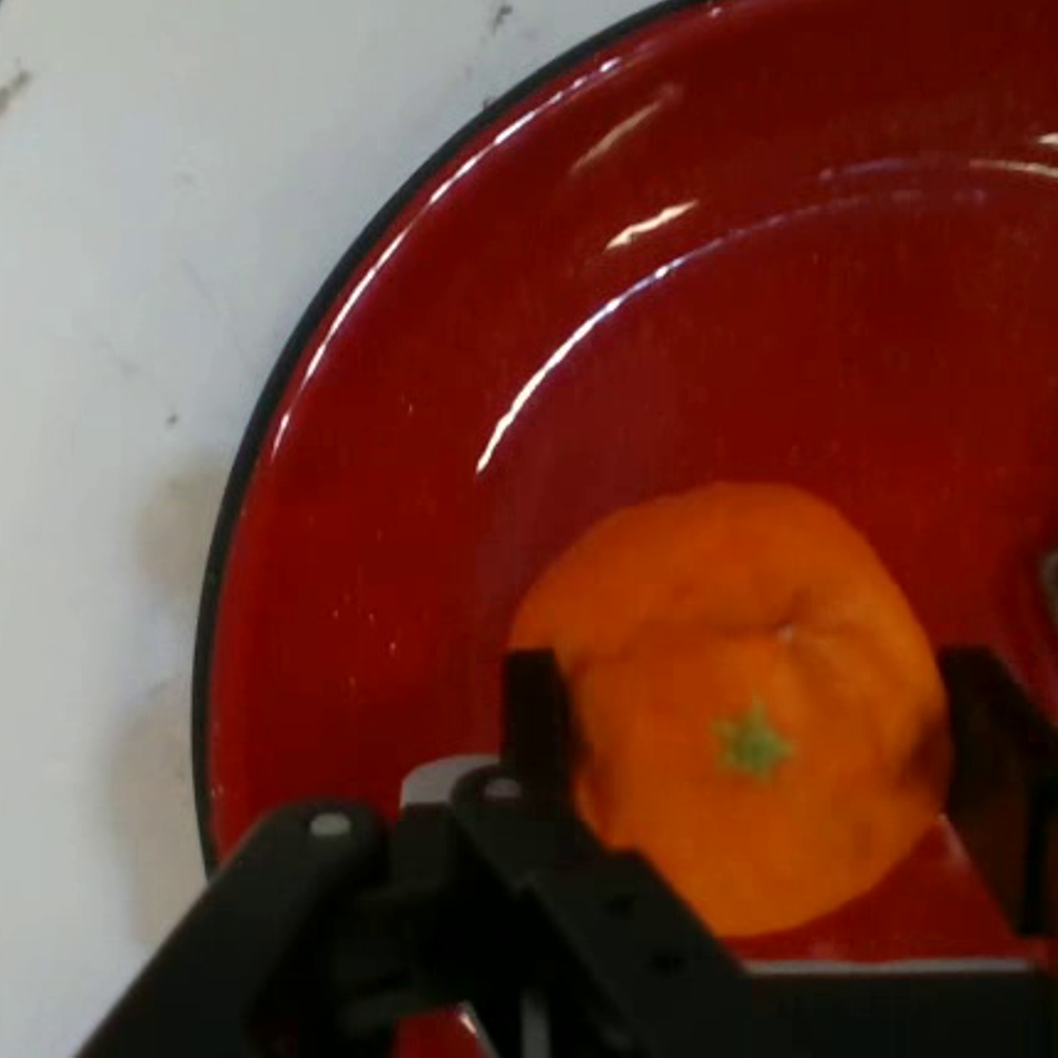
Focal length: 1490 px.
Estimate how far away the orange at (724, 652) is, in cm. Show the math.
Actual span ≈ 5.5 cm
Edges: (662, 499), (828, 910)
Span in pixels = √((828 − 662)² + (910 − 499)²) = 443 px
Depth = focal length × actual span ÷ span in pixels = 1490 × 5.5 ÷ 443 = 18.5 cm
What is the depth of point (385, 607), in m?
0.27
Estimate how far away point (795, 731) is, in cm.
16.7
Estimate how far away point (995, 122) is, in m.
0.26
